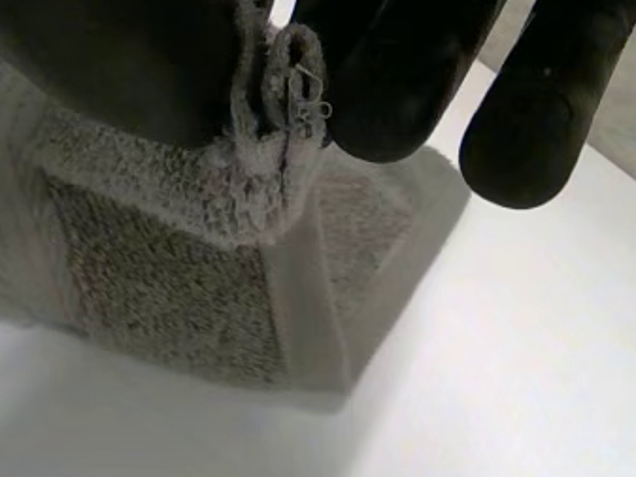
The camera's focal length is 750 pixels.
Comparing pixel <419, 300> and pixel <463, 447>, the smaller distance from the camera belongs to pixel <463, 447>.
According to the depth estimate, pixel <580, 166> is 57.7cm from the camera.
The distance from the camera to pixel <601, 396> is 32.1cm.
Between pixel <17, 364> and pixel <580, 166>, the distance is 49.6cm.
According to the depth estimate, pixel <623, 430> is 31.4cm from the camera.
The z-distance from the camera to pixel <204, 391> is 19.6cm.
